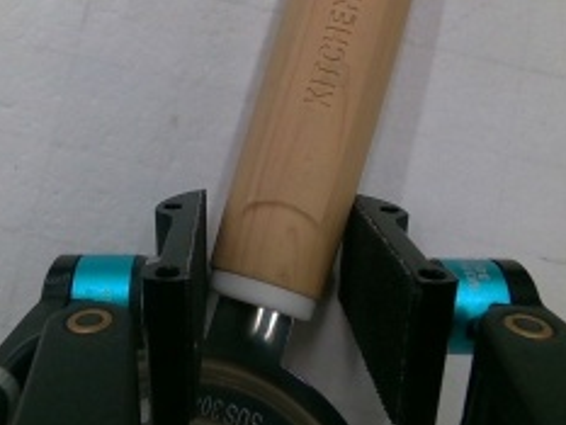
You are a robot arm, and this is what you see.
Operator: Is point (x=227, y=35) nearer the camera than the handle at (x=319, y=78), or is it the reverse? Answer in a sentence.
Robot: Weighing point (x=227, y=35) against the handle at (x=319, y=78) for camera distance, the nearer is the handle at (x=319, y=78).
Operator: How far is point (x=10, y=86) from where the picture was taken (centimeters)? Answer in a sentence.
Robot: The range from the camera to point (x=10, y=86) is 10.8 cm.
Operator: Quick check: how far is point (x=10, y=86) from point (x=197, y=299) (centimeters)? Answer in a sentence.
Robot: A string stretched from point (x=10, y=86) to point (x=197, y=299) would measure 7.0 cm.
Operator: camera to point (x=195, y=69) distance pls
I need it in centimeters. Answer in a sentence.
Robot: From the lens, point (x=195, y=69) is about 11.4 cm away.
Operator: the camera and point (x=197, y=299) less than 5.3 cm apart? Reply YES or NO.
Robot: NO
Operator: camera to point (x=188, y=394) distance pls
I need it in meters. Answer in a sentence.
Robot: The camera sees point (x=188, y=394) at a depth of 0.073 m.
